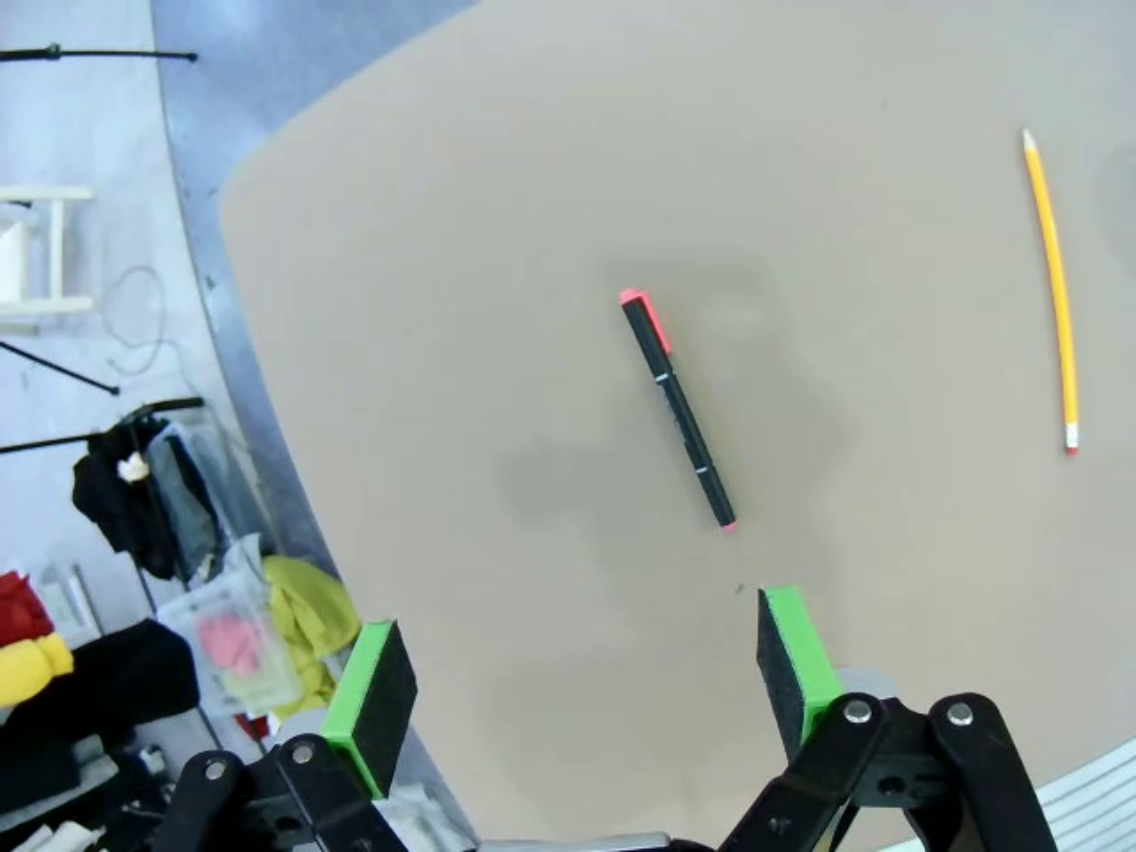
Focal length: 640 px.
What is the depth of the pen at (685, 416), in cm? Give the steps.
Actual size ~ 13.5 cm
Opposite edges: (630, 290), (733, 525)
Size in pixels = sqrt((733 - 630)**2 + (525 - 290)**2) = 257 px
Distance = focal length * actual size / size in pixels = 640 * 13.5 / 257 = 33.6 cm
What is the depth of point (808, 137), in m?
0.303
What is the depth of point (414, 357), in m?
0.375
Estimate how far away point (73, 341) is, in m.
1.773
